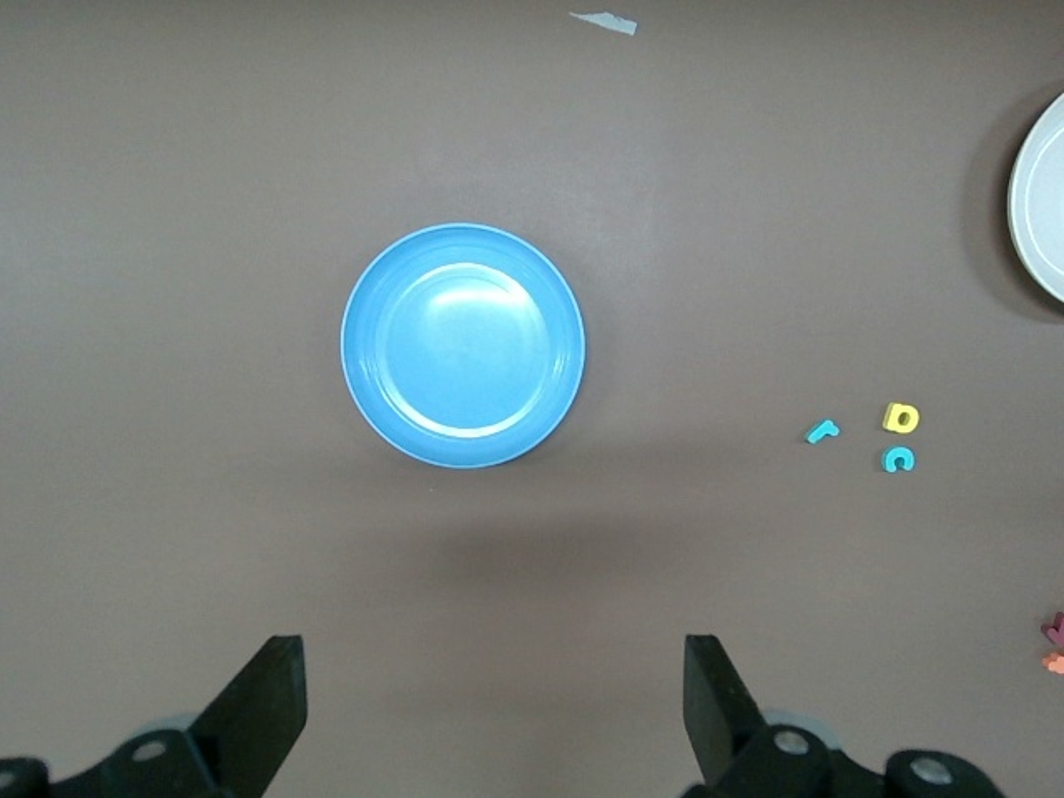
Is the blue plate near <464, 346> narrow enough to be grasped by fingers that can open only to 8.4 cm? Answer: No.
Going by the image alone, is the blue plate near <464, 346> on the right or the left of the beige-white plate near <1038, 201>? Answer: Left.
Direction in the image for moving the blue plate near <464, 346> to the beige-white plate near <1038, 201>? Answer up or down. Answer: Up.
